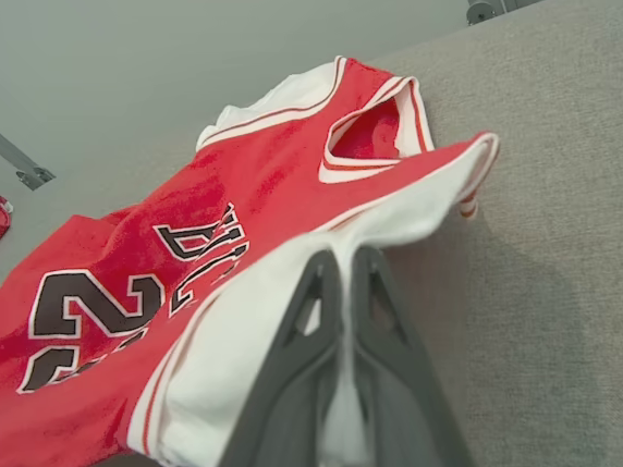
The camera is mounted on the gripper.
Measured point to point, the surface at (60, 118) and the surface at (28, 425) are 94.0 centimeters apart.
The distance from the camera to the surface at (21, 155) is 114.2 centimeters.
The surface at (283, 25) is at a depth of 75.9 centimeters.
Of the surface at (205, 240) and the surface at (60, 118), the one sitting further away is the surface at (60, 118).
Measured in 3D, the distance from the surface at (21, 155) to the surface at (563, 367) is 119.8 centimeters.
The surface at (607, 228) lies at a distance from the surface at (283, 25) of about 62.6 centimeters.
